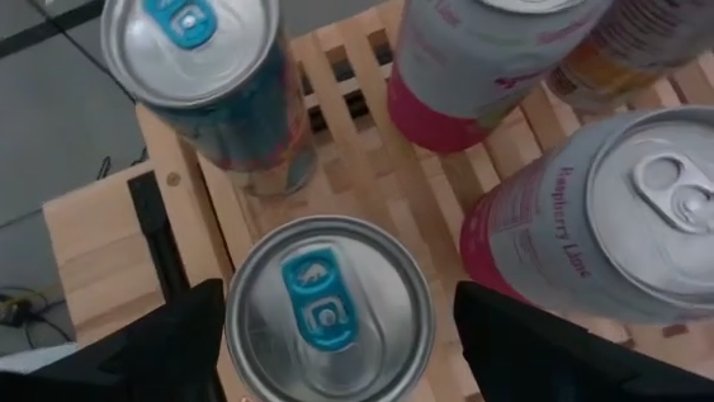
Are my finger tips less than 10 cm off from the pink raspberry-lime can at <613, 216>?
yep

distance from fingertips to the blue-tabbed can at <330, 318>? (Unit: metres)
0.01 m from the fingertips.

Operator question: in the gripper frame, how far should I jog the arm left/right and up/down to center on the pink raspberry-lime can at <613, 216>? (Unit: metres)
Move the gripper 0.07 m to the right and 0.02 m up.

